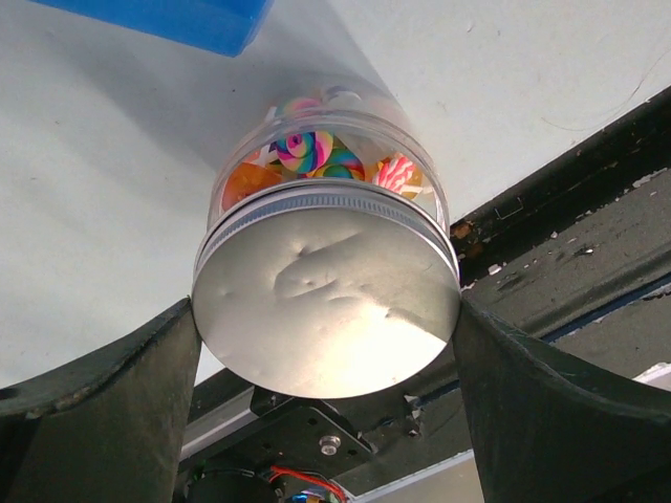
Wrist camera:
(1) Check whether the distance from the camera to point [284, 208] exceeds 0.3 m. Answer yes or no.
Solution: no
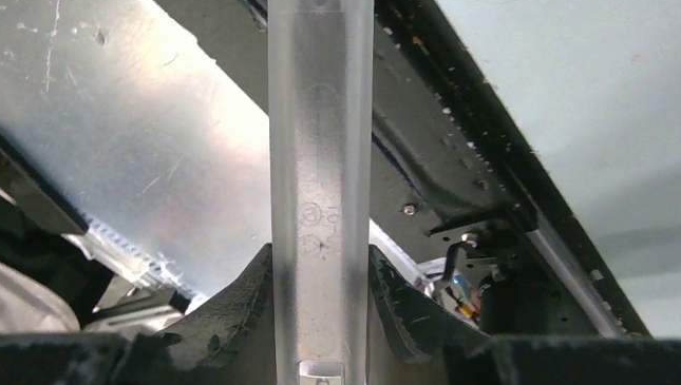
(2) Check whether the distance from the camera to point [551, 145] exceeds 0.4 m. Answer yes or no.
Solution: no
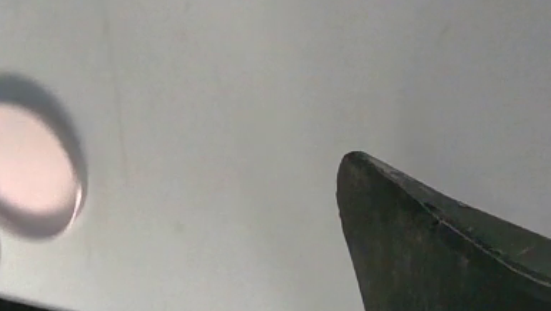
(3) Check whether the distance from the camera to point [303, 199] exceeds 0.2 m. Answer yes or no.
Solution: yes
